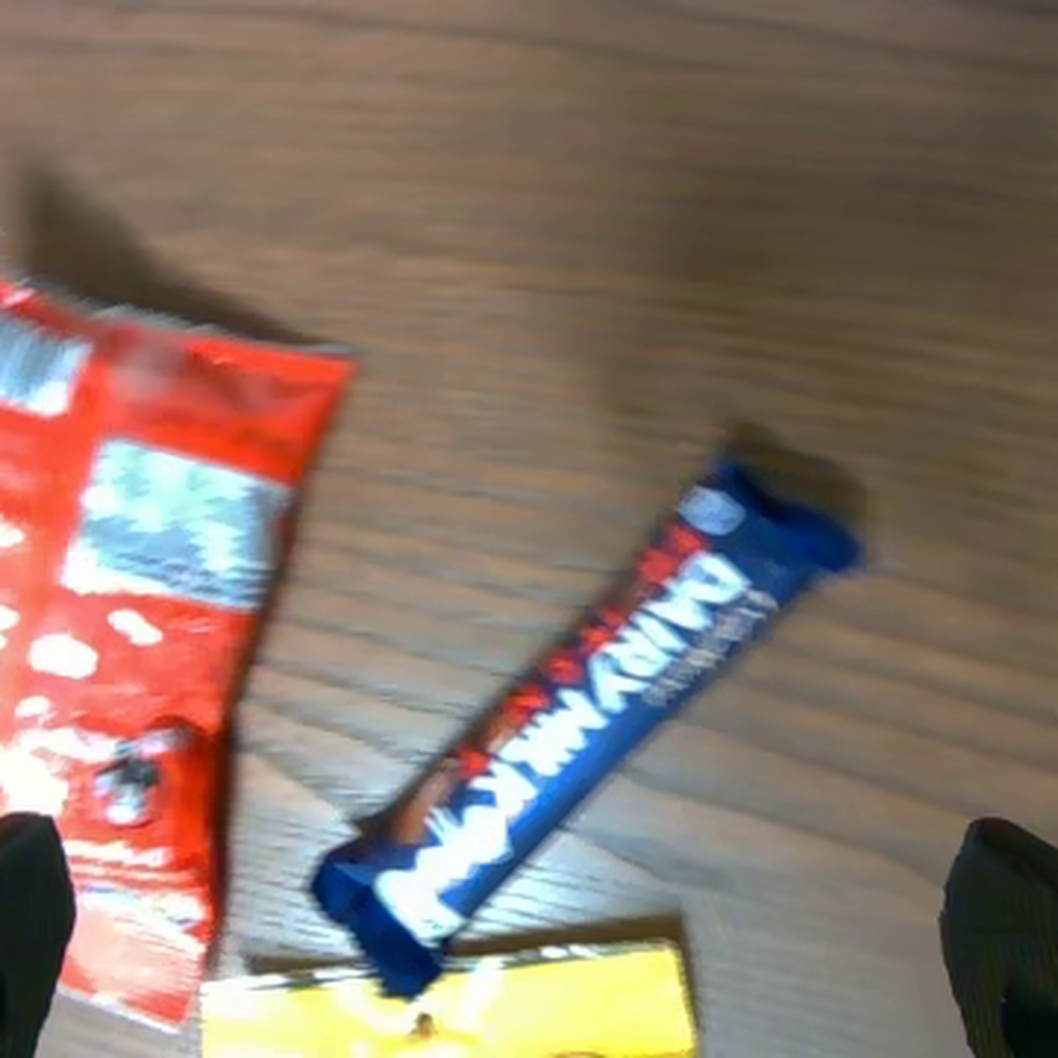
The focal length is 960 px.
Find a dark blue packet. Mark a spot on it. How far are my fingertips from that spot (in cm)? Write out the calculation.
Where the fingertips would meet: at (489, 867), depth ≈ 9.5 cm
Dark blue packet: at (742, 548), depth ≈ 20.4 cm
Forward = object depth - fingertip depth = 20.4 - 9.5 = 10.9 cm
Right of the fingertips ≈ 5.3 cm
Down from the fingertips ≈ -3.0 cm
Distance = sqrt(forward^2 + right^2 + down^2) = sqrt(10.9^2 + 5.3^2 + (-3.0)^2) = 12.5 cm
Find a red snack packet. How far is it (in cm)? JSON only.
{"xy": [83, 442], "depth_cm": 21.0}
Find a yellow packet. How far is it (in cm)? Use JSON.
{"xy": [565, 1000], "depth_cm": 22.3}
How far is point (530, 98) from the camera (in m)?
0.233
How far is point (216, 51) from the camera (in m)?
0.248
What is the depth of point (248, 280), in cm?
24.6
